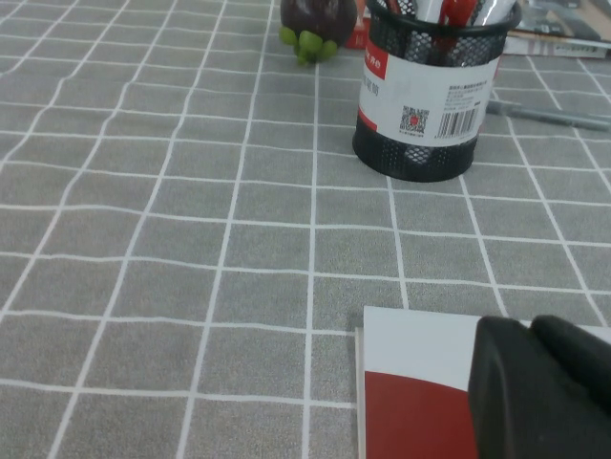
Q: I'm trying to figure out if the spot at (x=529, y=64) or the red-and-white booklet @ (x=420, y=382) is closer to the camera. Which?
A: red-and-white booklet @ (x=420, y=382)
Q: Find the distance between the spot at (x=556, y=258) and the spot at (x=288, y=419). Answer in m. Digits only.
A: 0.183
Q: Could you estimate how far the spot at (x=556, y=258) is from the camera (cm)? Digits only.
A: 32.7
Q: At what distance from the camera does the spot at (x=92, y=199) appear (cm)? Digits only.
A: 34.7
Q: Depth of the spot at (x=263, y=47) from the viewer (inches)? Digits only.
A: 20.7
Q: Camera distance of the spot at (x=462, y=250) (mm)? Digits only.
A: 329
